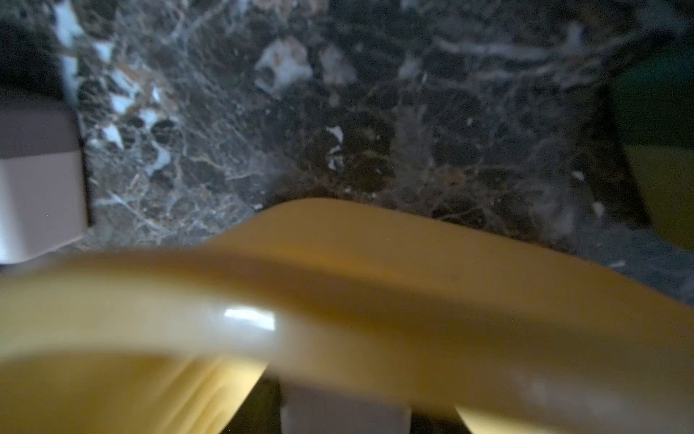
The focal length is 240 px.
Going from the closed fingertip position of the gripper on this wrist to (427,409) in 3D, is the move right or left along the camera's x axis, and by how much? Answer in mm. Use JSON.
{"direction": "right", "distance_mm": 22}

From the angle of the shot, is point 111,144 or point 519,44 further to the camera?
point 111,144

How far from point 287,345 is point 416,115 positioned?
6.9 centimetres

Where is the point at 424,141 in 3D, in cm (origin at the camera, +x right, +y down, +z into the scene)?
(2.4, -2.2, 7.3)

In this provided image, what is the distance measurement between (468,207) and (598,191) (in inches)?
1.41

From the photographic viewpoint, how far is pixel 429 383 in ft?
0.197

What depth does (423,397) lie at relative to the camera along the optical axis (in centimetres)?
6.1

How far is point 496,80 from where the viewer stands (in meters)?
0.066

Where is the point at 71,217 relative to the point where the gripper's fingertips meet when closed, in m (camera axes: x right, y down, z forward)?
(-0.108, -0.052, 0.001)

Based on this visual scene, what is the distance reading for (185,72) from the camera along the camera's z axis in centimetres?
7.4

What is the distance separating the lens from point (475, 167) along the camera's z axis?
7.3 cm

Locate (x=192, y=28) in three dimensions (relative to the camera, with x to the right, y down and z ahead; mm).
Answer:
(-44, -52, 70)

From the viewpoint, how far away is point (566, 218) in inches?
2.94

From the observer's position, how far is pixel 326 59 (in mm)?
69

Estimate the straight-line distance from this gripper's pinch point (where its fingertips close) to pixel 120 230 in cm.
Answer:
10.1

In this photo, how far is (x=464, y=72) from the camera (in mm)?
66

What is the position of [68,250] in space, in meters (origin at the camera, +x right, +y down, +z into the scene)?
(-0.116, 0.012, 0.102)

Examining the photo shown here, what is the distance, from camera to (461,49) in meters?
0.064

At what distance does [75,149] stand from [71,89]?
0.019 metres

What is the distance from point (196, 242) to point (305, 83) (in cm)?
6.8

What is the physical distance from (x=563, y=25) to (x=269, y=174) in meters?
0.088

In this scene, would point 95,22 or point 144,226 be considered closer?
point 95,22

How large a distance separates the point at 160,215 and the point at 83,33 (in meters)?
0.055
